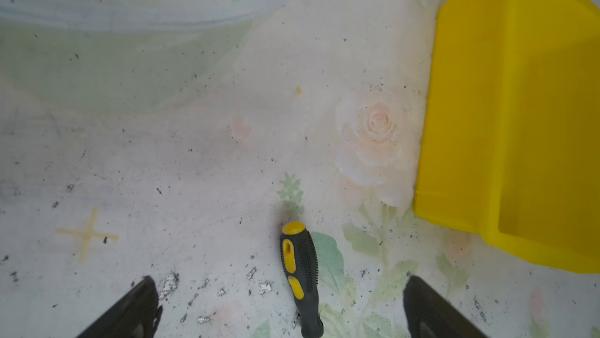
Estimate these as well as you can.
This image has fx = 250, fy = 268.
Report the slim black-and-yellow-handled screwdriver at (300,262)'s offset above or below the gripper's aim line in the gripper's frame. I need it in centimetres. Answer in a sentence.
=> In the gripper's own frame, the vertical correction needed to align with the slim black-and-yellow-handled screwdriver at (300,262) is 5.9 centimetres down.
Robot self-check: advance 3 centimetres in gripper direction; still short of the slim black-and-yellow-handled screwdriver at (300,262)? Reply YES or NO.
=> YES.
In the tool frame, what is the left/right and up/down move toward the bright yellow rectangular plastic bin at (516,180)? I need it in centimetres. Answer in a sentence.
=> The in-plane displacement from the gripper axis to the bright yellow rectangular plastic bin at (516,180) amounts to 28.9 centimetres right and 8.1 centimetres down.
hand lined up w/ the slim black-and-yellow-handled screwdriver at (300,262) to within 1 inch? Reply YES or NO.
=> NO.
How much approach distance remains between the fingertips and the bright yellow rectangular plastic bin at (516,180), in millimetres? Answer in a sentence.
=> The approach-axis offset between the TCP and the bright yellow rectangular plastic bin at (516,180) is 194 millimetres.
